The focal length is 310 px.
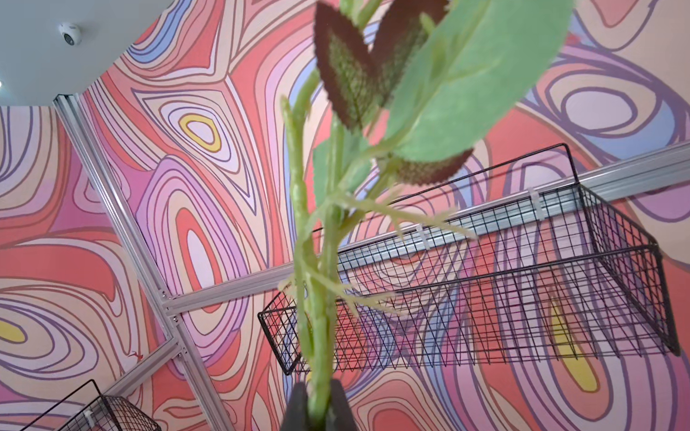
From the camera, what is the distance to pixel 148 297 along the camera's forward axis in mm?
681

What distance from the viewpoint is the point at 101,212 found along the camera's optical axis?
641 millimetres

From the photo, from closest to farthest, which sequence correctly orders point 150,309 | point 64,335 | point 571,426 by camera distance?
point 571,426
point 64,335
point 150,309

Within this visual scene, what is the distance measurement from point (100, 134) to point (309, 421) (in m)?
0.826

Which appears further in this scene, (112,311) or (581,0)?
(112,311)

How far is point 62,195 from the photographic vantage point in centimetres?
58.2

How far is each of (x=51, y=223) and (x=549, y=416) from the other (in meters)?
0.923

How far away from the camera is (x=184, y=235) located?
64.7 centimetres

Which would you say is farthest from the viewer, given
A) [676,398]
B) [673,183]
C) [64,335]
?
[64,335]

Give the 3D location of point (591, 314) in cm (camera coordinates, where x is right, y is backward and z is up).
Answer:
(31.8, -44.1, -12.2)

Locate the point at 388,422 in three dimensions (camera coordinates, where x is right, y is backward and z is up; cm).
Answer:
(7.8, -59.4, -36.7)

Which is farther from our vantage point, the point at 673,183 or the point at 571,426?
the point at 571,426

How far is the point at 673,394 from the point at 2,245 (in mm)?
1024

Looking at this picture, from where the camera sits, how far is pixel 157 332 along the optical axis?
67.8 cm

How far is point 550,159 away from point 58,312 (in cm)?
83.2

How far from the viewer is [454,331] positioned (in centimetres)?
51.0

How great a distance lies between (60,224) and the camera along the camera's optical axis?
565 millimetres

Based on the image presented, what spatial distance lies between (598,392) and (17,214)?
97.9cm

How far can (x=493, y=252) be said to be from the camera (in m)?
0.460

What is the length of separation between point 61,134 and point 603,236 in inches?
37.68

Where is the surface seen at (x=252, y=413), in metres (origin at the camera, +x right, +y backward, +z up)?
(-0.228, -0.723, -0.450)

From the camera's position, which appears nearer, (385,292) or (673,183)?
(673,183)

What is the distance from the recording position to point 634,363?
43.7 cm
